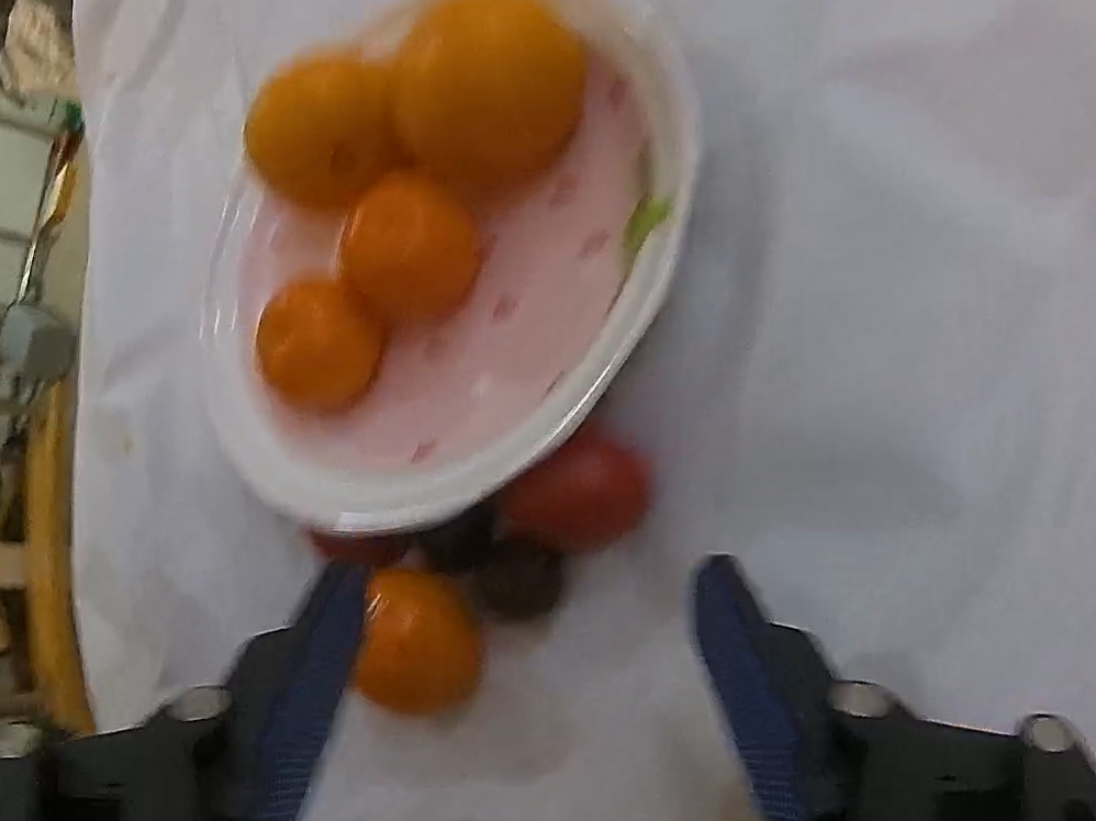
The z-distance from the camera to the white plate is 0.194 meters.
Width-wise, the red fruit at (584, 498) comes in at 0.033 meters.
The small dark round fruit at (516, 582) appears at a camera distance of 0.171 meters.
